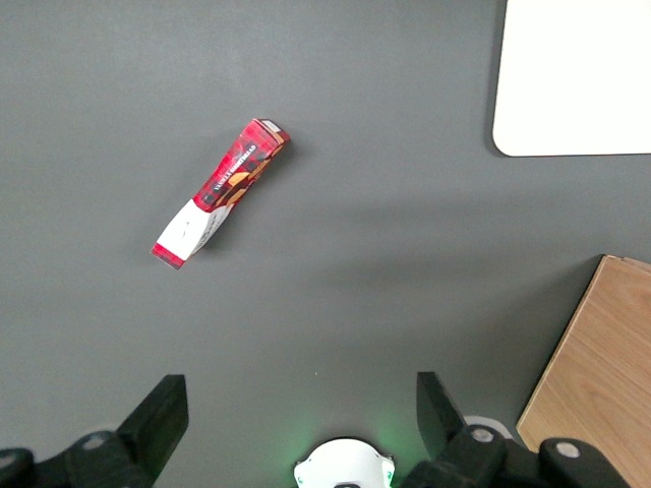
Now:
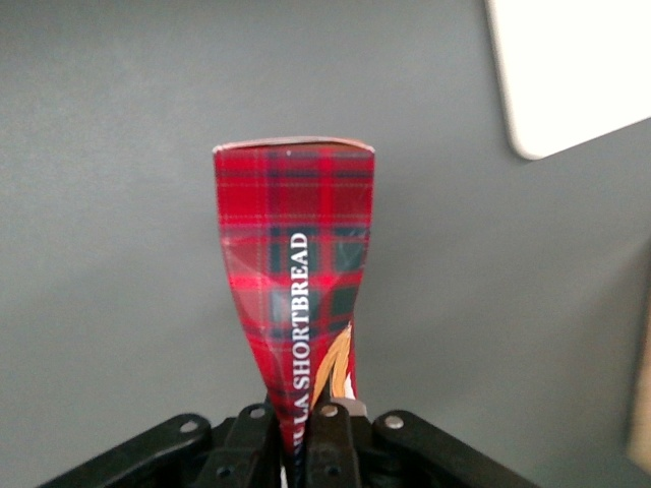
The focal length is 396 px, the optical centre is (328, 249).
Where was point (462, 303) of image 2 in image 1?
[410, 246]
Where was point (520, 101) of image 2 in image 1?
[506, 106]
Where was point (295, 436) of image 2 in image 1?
moved
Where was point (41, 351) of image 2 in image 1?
[120, 165]
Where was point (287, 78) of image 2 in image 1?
[331, 35]
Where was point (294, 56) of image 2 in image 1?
[341, 20]
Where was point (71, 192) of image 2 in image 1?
[169, 68]
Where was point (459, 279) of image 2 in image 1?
[414, 227]
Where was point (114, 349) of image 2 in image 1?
[162, 181]
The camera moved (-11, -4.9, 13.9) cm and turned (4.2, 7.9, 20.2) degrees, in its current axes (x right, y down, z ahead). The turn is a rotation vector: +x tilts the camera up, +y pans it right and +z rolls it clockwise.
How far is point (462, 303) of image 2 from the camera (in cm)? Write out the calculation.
In image 1: (410, 246)
Lens distortion: small
With the camera's turn undone = (410, 246) rotated by (-4.2, -7.9, -20.2) degrees = (354, 256)
Parallax in x = 354 - 462 = -108 px
Pixels from centre = 354 - 328 = 26 px
Depth = (focal length * move right - pixels from centre * move ahead) / parallax = (396 * (-11) - 26 * 13.9) / (-108) = (-4356 - 361.4) / (-108) = -4717.4 / (-108) = 43.7 cm
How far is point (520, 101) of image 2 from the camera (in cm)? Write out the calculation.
In image 1: (506, 106)
Lens distortion: small
With the camera's turn undone = (506, 106) rotated by (-4.2, -7.9, -20.2) degrees = (391, 103)
Parallax in x = 391 - 520 = -129 px
Pixels from centre = 391 - 328 = 63 px
Depth = (focal length * move right - pixels from centre * move ahead) / parallax = (396 * (-11) - 63 * 13.9) / (-129) = (-4356 - 875.7) / (-129) = -5231.7 / (-129) = 40.6 cm
